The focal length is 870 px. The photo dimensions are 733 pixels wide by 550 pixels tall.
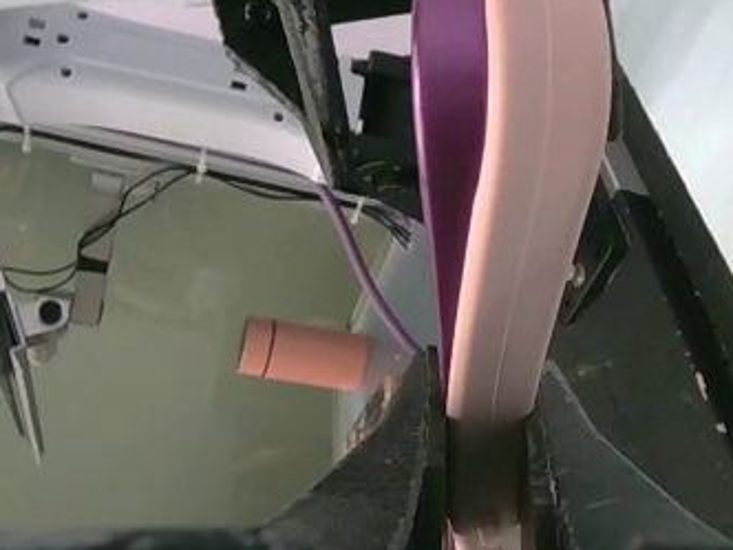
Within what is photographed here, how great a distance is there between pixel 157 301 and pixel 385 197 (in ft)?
2.688

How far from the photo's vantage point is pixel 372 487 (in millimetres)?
89

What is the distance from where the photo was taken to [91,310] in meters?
0.992

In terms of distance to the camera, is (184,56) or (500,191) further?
(184,56)

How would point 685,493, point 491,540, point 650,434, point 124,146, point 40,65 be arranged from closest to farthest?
point 491,540
point 685,493
point 650,434
point 40,65
point 124,146

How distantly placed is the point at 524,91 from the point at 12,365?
77.4cm

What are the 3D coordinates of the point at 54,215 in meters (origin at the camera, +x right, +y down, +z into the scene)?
(-0.315, -0.061, 0.938)

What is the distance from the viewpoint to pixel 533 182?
0.299ft

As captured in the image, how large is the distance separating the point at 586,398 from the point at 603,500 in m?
0.403

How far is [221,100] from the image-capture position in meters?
0.482

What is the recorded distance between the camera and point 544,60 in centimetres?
8.4

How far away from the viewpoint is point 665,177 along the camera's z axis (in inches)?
17.71

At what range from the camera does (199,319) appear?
4.231 feet

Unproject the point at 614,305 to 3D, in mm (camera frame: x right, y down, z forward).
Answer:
(136, 17, 460)

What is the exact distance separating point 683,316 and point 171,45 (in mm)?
304

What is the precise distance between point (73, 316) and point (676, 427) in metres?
0.759

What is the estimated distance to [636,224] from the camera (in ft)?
1.507

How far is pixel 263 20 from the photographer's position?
0.670ft

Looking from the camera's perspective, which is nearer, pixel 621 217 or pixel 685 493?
pixel 685 493

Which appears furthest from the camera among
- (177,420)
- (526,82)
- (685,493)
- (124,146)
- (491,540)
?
(177,420)

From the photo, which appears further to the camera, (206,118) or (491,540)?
(206,118)

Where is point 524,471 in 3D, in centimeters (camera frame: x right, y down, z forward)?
(2.1, 2.5, 11.0)

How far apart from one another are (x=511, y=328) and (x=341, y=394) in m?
1.012
